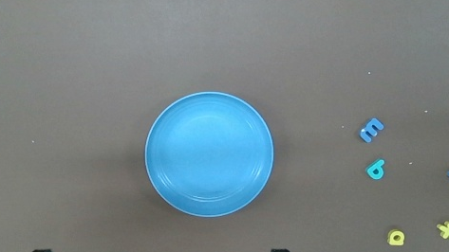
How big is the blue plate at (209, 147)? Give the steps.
True span: about 19.5 cm
Edges: (145, 154), (272, 154)
Apparent span = 272 - 145 = 127 px
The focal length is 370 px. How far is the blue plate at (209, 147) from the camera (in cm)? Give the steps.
Depth = focal length * true span / apparent span = 370 * 19.5 / 127 = 56.8 cm
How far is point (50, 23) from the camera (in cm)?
56.1
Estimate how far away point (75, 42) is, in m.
0.565
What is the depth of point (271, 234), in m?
0.608
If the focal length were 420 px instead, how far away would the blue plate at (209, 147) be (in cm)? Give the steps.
Depth = focal length * true span / apparent span = 420 * 19.5 / 127 = 64.5 cm
